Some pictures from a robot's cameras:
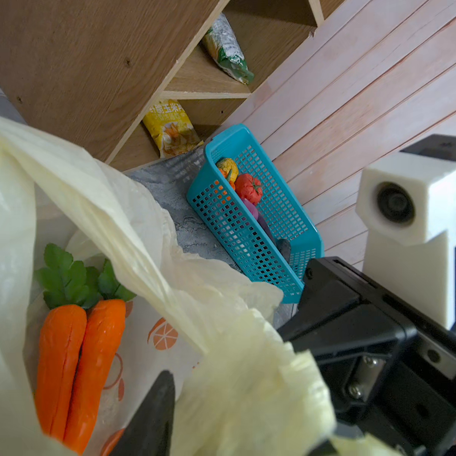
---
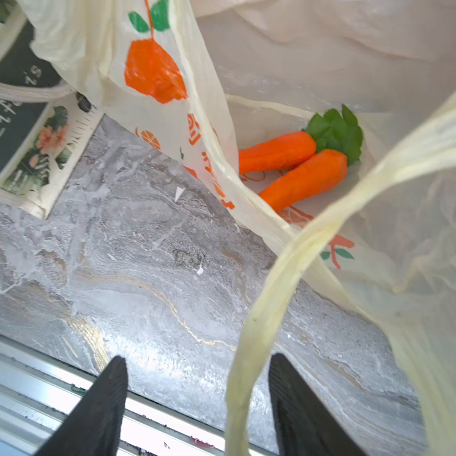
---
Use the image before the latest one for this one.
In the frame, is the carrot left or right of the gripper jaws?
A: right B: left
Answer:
B: left
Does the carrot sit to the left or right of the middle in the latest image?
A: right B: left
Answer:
A: right
